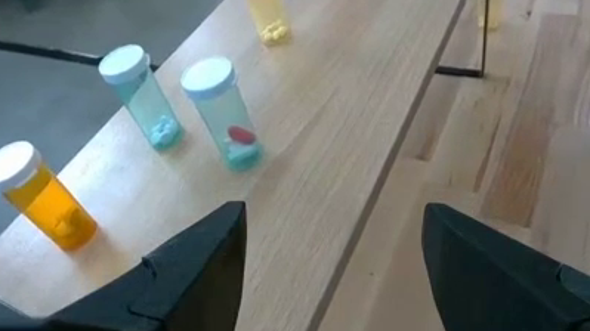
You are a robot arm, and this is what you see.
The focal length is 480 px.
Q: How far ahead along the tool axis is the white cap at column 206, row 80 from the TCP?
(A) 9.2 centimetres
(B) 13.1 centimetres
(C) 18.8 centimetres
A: (B)
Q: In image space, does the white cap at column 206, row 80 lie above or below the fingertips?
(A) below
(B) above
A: (B)
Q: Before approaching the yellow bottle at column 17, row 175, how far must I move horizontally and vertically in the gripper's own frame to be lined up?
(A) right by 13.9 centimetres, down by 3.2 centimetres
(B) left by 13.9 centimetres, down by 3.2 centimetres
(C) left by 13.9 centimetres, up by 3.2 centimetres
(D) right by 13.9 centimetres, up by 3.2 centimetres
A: (B)
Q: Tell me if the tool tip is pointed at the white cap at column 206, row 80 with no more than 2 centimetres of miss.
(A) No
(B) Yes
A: (A)
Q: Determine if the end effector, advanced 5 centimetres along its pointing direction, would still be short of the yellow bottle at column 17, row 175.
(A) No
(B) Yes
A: (B)
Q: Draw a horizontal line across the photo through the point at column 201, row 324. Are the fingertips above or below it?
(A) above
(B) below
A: (A)
